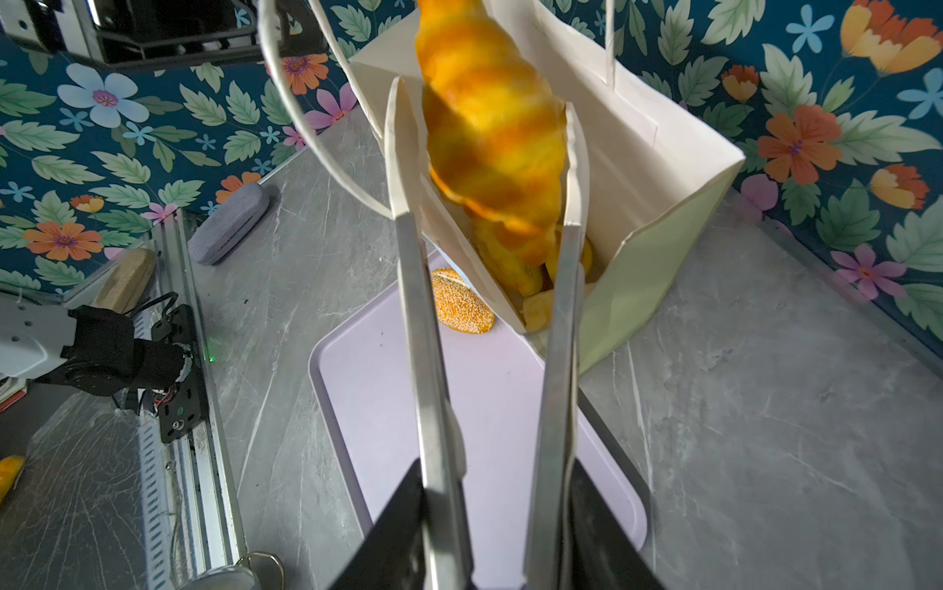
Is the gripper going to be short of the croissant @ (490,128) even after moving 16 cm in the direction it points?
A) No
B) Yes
A
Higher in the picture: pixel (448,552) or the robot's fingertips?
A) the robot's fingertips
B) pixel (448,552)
A
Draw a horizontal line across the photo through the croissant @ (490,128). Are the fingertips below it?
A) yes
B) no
A
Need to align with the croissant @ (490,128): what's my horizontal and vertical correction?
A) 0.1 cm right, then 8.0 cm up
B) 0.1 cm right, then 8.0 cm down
A
